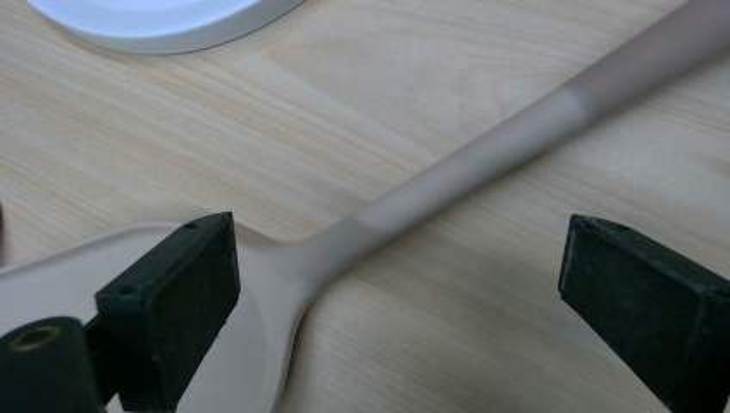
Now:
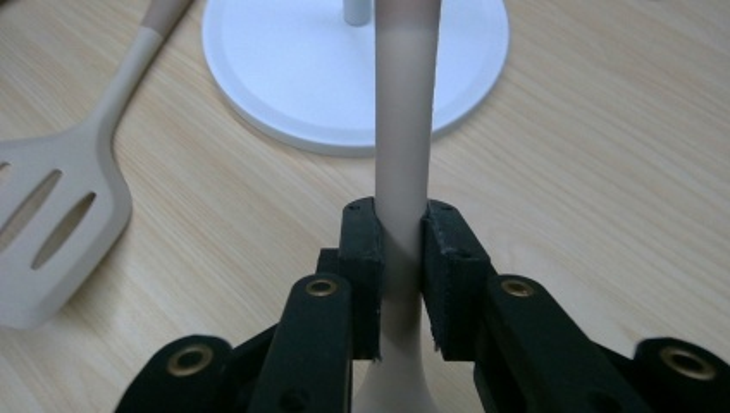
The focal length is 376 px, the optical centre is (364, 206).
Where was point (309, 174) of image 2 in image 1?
[186, 86]
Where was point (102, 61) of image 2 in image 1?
out of view
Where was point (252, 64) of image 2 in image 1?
out of view
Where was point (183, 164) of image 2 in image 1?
[40, 130]
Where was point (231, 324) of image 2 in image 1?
hidden
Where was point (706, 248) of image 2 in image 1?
out of view
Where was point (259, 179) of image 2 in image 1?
[129, 117]
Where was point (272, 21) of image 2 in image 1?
out of view
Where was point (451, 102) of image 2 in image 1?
out of view
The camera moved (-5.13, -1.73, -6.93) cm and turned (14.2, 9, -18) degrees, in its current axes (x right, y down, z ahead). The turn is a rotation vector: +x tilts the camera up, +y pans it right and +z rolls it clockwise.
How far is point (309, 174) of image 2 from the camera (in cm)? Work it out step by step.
Same point in image 1: (186, 86)
Lens distortion: small
With the camera's turn undone = (186, 86) rotated by (-14.2, -9, 18) degrees = (157, 118)
Shift in x = 157 - 309 = -152 px
Pixels from centre = 157 - 364 = -207 px
Depth = (focal length × move right - pixels from centre × move ahead) / shift = (376 × (-5.13) - (-207) × (-6.93)) / (-152) = (-1928.88 - 1434.51) / (-152) = -3363.39 / (-152) = 22.1 cm
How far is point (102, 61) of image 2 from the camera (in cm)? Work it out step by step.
Same point in image 1: out of view, so can't triangulate
Estimated depth ≈ 25.0 cm
